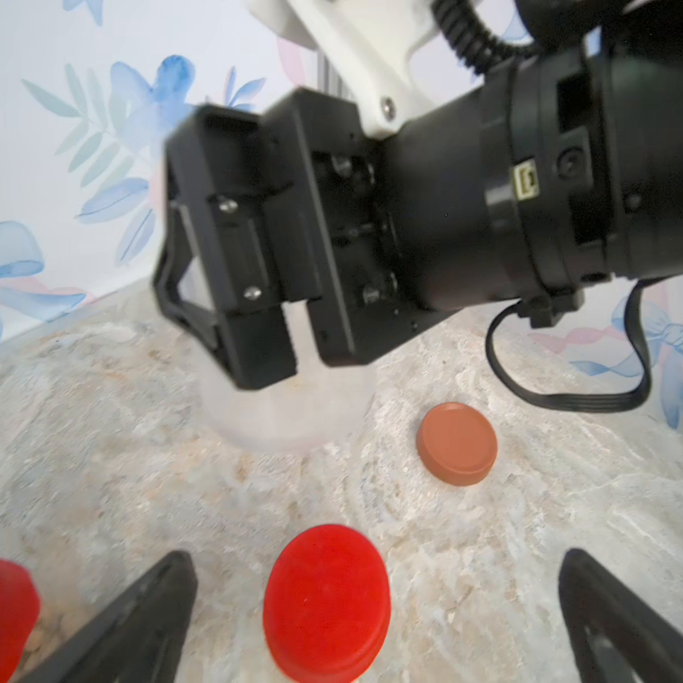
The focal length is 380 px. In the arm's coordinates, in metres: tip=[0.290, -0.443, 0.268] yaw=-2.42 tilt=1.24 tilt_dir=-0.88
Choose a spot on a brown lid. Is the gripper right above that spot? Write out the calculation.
Brown lid: at (456, 437)
Going straight down, the gripper lands at: (351, 649)
Offset right in the image ≈ 0.103 m
Offset up in the image ≈ 0.178 m
Image right, in the arm's axes = (cos(yaw), sin(yaw)) = (cos(-2.42), sin(-2.42)) = (-0.751, -0.661)
Image up, in the arm's axes = (-sin(yaw), cos(yaw)) = (0.661, -0.751)
Move = offset right * image right + offset up * image up = 0.103 * (-0.751, -0.661) + 0.178 * (0.661, -0.751) = (0.040, -0.202) m
Goal = tip + move = (0.290, -0.443) + (0.040, -0.202) = (0.330, -0.645) m
Distance to move = sqrt(0.040^2 + (-0.202)^2) = 0.206 m
Lined up (within 0.02 m)? 0.206 >= 0.02, so no
